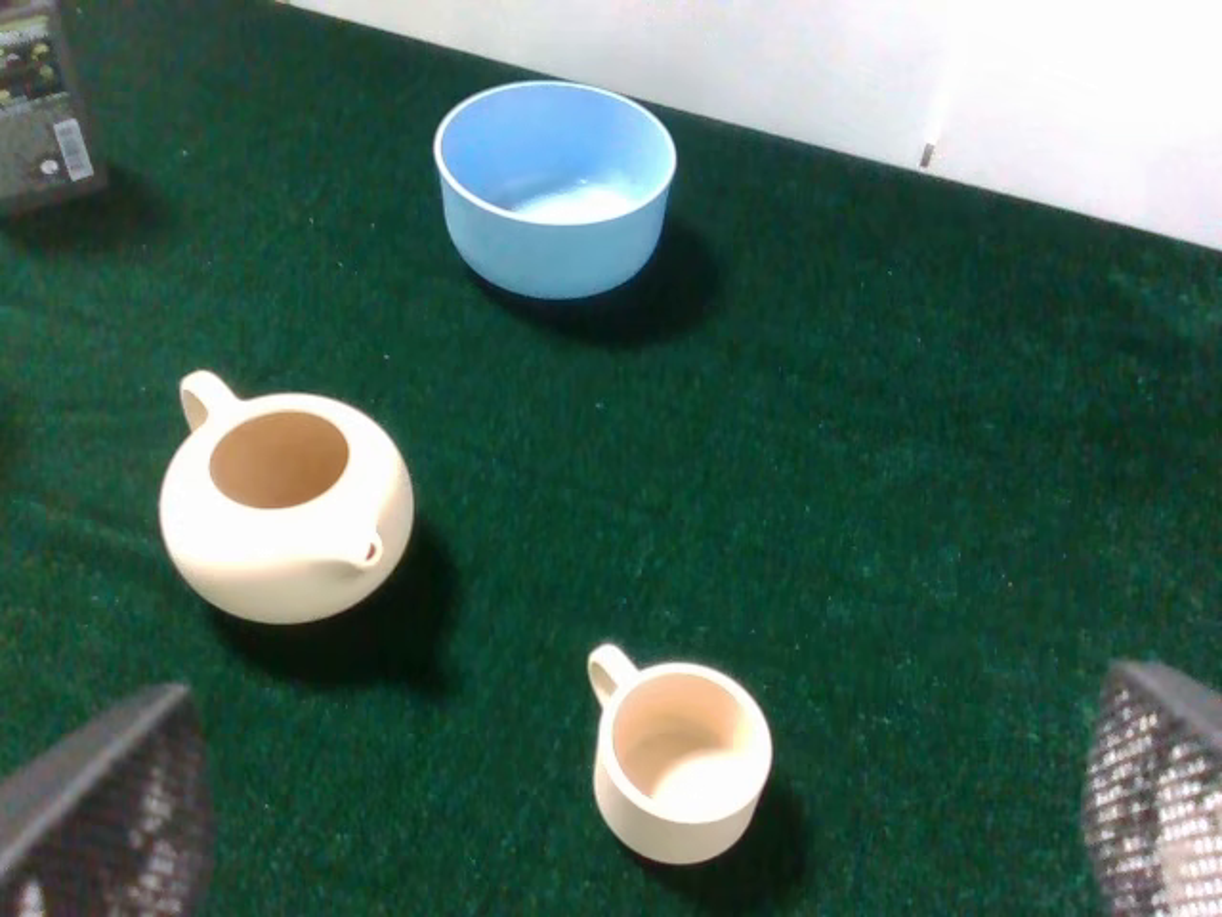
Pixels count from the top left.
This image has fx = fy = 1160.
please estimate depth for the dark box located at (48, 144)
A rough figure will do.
22 inches.
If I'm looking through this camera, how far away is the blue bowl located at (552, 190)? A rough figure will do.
24 inches.
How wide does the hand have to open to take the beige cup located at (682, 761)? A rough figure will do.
2 inches.
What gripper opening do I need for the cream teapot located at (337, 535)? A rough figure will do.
3 inches.
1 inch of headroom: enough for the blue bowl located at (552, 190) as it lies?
Nope.
